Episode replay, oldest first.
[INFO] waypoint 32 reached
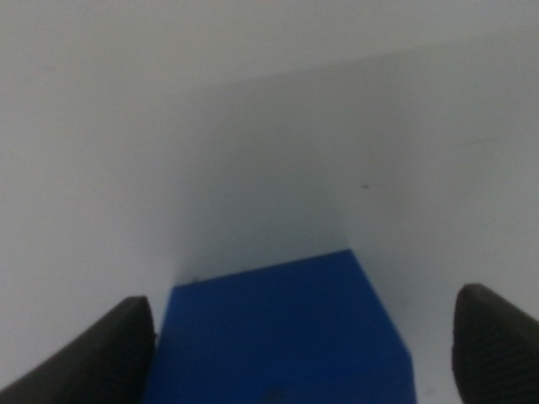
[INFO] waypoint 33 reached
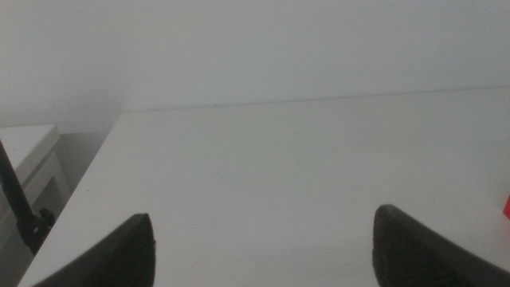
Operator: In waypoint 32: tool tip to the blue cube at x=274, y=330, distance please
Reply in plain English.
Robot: 8 mm in a straight line.
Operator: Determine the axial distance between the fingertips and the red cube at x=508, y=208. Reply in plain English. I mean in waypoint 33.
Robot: About 220 mm along the axis.
